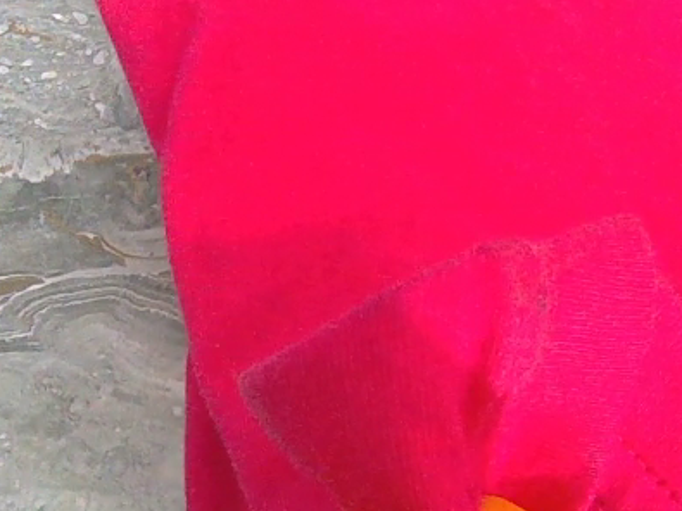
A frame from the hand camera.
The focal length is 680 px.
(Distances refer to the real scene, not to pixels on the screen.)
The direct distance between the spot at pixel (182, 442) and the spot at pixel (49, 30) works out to 137 mm.
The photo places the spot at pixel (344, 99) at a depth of 188 mm.
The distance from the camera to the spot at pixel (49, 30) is 226 mm.
